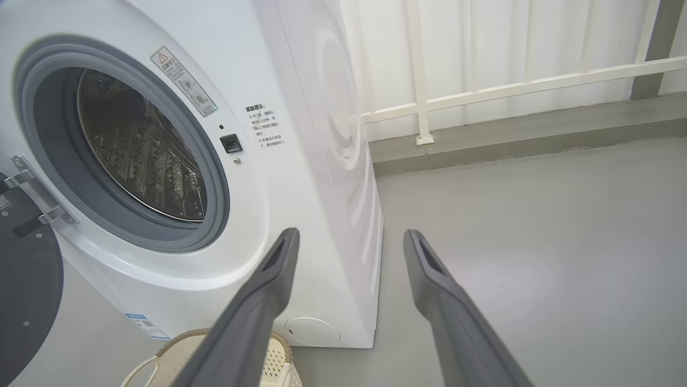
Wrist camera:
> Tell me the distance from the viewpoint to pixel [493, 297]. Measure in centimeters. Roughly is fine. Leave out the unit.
54
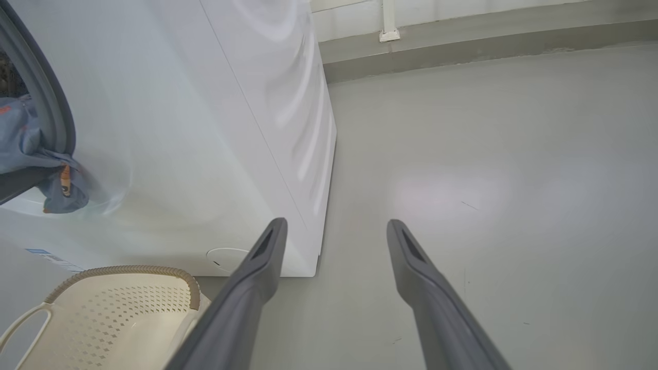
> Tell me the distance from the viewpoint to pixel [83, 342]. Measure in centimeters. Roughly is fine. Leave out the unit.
37
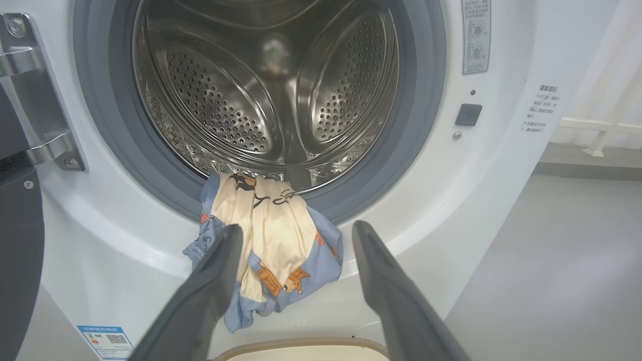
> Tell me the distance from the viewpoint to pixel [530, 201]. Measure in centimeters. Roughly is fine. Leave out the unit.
106
